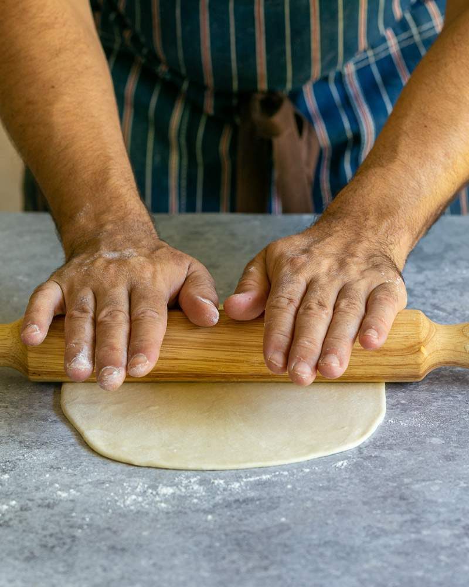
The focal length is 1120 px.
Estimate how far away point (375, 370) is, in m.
0.90
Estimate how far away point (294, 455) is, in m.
0.83
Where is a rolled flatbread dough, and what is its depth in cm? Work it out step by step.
Position in the image: (223, 422)
Edge pixels: (73, 422), (380, 420)
Size in pixels = sqrt((380 - 73)^2 + (422 - 420)^2) = 307 px
True size: about 24.0 cm
Distance = focal length * true size / size in pixels = 1120 * 24.0 / 307 = 87.6 cm
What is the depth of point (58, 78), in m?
1.07
